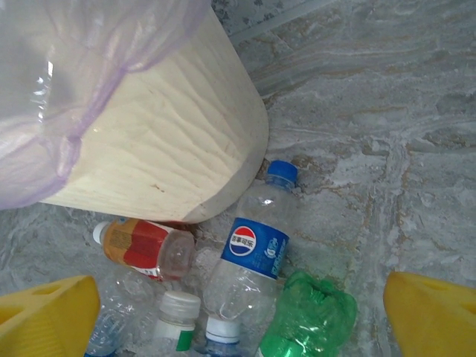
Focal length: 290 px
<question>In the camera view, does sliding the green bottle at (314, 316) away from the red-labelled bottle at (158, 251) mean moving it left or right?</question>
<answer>right</answer>
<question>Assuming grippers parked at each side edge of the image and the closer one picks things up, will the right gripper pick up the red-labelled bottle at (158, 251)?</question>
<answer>no</answer>
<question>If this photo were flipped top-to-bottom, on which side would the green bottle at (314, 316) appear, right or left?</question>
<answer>right</answer>
